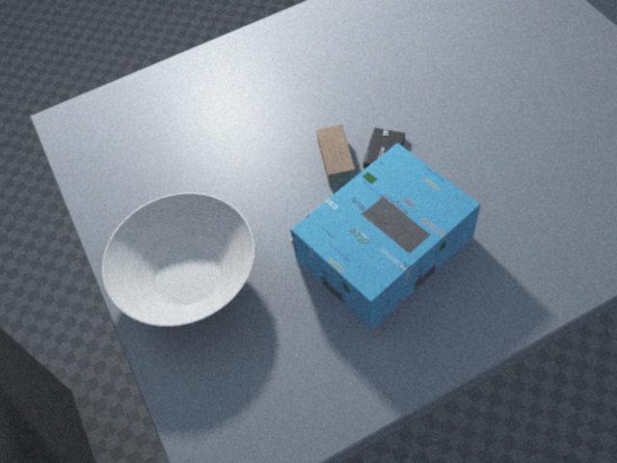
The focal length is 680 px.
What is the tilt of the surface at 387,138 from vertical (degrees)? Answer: 90°
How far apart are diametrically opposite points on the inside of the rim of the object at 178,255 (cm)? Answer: 14.8 cm
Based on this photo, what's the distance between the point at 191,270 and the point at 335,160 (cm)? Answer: 19.6 cm
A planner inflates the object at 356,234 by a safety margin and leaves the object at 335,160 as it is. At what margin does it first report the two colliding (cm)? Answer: 2.7 cm
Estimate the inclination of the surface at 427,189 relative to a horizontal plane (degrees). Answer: 0°
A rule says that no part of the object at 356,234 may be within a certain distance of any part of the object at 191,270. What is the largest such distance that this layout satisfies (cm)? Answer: 3.7 cm
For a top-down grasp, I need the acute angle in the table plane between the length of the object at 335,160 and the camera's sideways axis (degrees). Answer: 79°
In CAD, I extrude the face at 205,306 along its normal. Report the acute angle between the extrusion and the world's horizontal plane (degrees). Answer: 47°
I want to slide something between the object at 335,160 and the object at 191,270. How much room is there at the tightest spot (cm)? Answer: 11.1 cm
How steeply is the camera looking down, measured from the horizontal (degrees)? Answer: 57°
